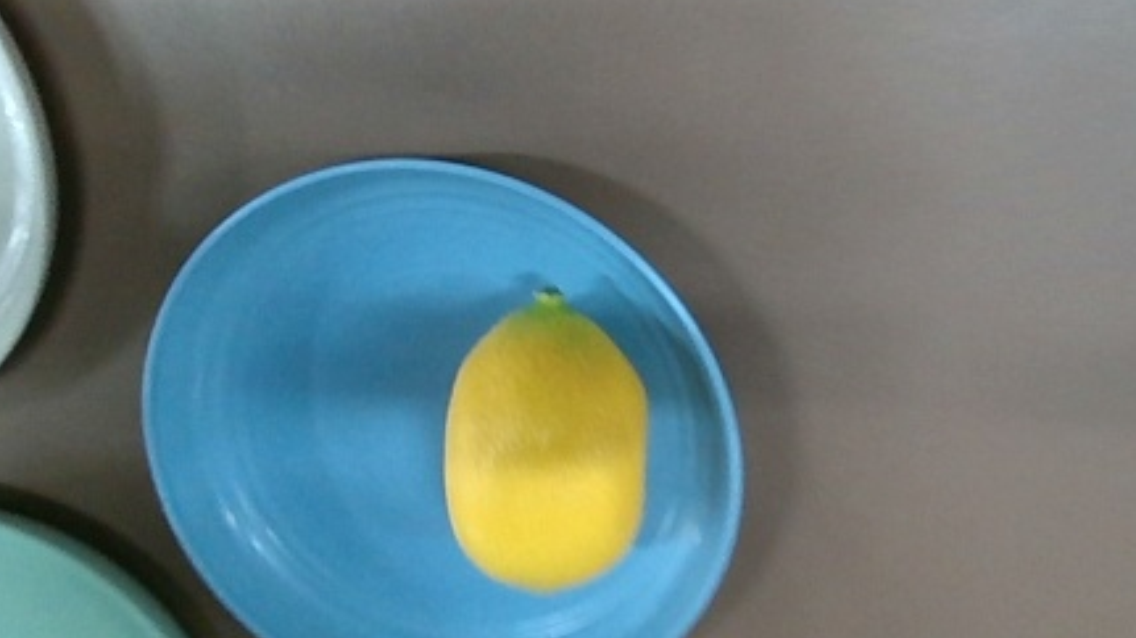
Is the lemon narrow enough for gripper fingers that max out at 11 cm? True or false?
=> True
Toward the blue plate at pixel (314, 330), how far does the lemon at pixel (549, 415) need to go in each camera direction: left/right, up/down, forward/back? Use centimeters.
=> 9.1 cm left, 2.2 cm up, 6.5 cm forward
